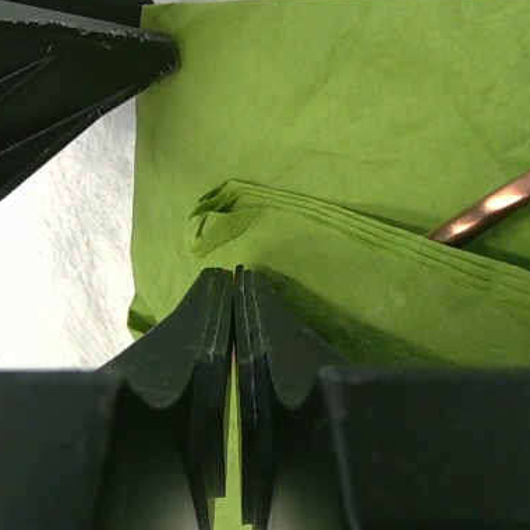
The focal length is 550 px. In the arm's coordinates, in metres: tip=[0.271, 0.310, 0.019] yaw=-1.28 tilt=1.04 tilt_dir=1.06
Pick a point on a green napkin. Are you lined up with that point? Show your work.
Green napkin: pixel (367, 116)
Where the gripper would land, going straight down: (247, 267)
Gap right in the image ≈ 0.036 m
Gap up in the image ≈ 0.044 m
Image right, in the arm's axes = (cos(yaw), sin(yaw)) = (cos(-1.28), sin(-1.28)) = (0.287, -0.958)
Image up, in the arm's axes = (-sin(yaw), cos(yaw)) = (0.958, 0.287)
Move = gap right · image right + gap up · image up = 0.036 · (0.287, -0.958) + 0.044 · (0.958, 0.287) = (0.052, -0.022) m
New position = tip + move = (0.271, 0.310) + (0.052, -0.022) = (0.323, 0.288) m
Distance to move = √(0.052² + (-0.022)²) = 0.056 m
Lined up (within 0.02 m)? 0.056 ≥ 0.02, so no
